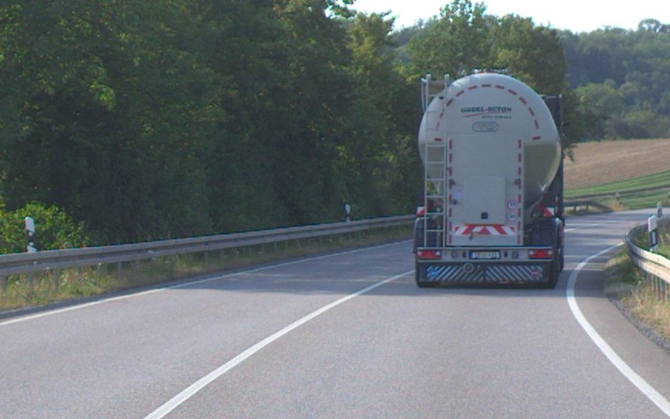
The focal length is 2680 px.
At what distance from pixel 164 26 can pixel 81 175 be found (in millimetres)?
8042

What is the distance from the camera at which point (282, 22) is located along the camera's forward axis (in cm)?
7335

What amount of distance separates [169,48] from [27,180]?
10.2 meters

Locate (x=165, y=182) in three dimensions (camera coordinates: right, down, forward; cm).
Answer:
(-419, -66, 6632)

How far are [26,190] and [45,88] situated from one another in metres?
6.23

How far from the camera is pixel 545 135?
4619cm

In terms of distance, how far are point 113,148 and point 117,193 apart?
1445 mm

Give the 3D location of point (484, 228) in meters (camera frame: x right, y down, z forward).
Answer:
(2.60, 0.33, 46.36)

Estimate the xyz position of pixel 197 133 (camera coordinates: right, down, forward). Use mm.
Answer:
(-3722, -2037, 72794)

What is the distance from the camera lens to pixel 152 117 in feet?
217

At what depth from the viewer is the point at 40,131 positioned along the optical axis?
5463 centimetres

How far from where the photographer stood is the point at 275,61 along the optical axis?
7409 centimetres

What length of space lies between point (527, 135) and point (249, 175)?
31852 mm

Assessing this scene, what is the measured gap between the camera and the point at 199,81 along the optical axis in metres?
67.1

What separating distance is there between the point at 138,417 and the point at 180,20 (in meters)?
51.5

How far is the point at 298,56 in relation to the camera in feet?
248

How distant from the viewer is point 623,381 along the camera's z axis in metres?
21.9

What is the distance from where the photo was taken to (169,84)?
2631 inches

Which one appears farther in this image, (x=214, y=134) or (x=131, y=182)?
(x=214, y=134)
